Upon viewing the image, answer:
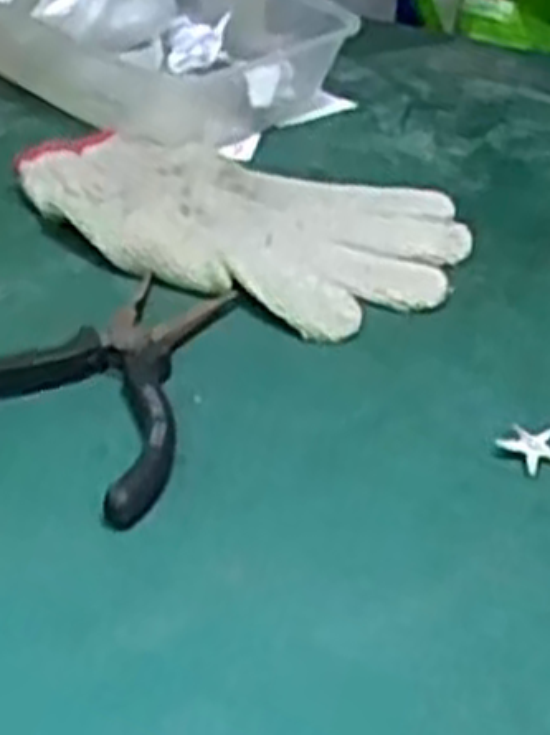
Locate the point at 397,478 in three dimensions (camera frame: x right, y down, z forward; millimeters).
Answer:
(43, 39, 463)

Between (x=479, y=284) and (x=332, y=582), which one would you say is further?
(x=479, y=284)

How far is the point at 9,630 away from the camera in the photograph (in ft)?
1.259

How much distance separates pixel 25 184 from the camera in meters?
0.615

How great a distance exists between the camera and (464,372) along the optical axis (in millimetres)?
517

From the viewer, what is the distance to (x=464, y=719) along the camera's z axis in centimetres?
36.7

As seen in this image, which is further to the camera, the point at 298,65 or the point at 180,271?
the point at 298,65

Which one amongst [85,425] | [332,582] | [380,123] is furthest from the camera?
[380,123]

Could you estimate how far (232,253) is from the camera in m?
0.559

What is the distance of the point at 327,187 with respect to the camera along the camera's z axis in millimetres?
648

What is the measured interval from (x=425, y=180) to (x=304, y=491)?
268 mm

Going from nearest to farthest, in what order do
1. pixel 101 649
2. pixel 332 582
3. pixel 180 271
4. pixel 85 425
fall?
pixel 101 649 < pixel 332 582 < pixel 85 425 < pixel 180 271

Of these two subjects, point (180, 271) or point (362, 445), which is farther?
point (180, 271)

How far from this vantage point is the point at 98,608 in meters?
0.391

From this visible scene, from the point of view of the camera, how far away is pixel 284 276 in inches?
21.70

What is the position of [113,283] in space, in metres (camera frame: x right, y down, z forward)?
(-0.069, -0.036, 0.564)

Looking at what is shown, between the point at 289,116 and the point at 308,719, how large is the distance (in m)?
0.444

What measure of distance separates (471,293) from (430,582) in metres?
0.187

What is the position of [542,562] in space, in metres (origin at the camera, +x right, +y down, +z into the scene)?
(0.087, 0.063, 0.424)

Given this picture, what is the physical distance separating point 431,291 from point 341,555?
0.554 ft

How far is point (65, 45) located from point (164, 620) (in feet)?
1.299

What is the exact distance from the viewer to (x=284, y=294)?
0.540m
